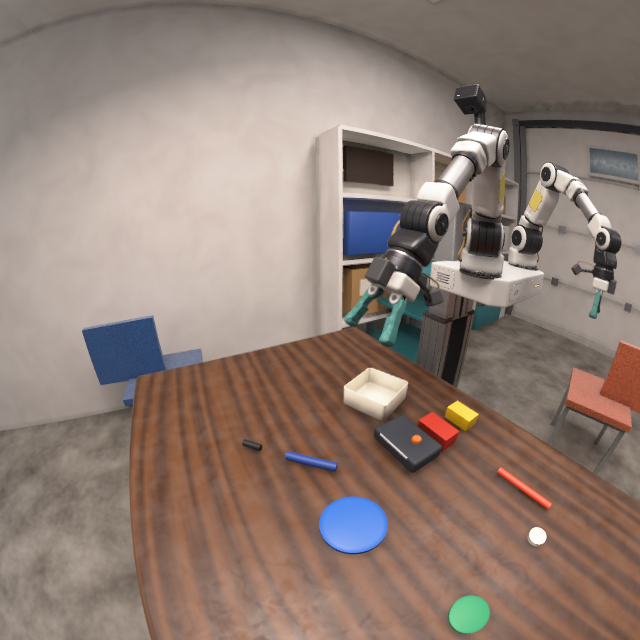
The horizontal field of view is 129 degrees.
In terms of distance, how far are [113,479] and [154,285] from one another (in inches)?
49.15

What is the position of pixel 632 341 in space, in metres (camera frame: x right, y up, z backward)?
(3.716, -0.256, -1.880)

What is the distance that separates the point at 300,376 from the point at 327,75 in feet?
7.321

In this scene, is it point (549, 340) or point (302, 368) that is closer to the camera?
point (302, 368)

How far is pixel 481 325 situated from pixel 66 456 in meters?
4.178

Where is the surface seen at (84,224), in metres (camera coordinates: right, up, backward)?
(-1.464, 0.594, -1.266)

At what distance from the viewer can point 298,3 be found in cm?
114.5

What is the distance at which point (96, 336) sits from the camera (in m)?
1.198

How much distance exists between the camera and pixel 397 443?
1.804 feet

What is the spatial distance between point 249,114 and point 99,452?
2452 mm

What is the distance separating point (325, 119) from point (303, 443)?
2159 mm

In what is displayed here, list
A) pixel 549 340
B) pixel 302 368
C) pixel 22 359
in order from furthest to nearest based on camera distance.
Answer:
pixel 549 340 → pixel 22 359 → pixel 302 368

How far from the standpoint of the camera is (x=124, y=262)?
1.485 meters

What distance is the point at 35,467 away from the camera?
3.307 ft

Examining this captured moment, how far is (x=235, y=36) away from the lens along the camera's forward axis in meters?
1.221

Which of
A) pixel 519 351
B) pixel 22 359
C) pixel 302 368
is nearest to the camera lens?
pixel 302 368

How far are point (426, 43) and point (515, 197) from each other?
88.09 inches

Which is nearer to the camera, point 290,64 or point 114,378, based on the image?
point 114,378

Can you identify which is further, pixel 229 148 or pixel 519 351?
pixel 519 351

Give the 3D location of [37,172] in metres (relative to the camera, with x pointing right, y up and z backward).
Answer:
(-1.767, 0.923, -0.958)

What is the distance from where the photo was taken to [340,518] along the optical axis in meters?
0.409

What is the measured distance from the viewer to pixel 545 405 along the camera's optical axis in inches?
65.80

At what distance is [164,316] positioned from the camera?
1730mm
